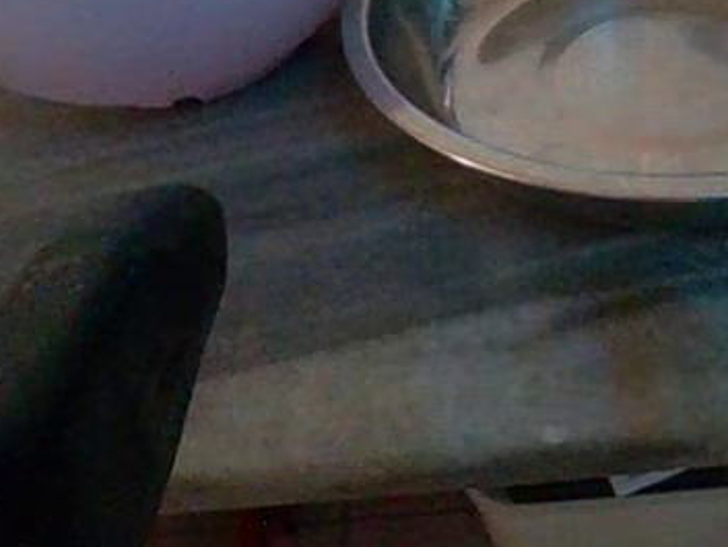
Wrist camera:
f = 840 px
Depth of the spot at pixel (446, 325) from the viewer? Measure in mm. Roughly 163 mm from the viewpoint.
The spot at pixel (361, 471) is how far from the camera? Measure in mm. I'd estimate 149 mm.
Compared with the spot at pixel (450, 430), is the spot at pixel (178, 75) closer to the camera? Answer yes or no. No.
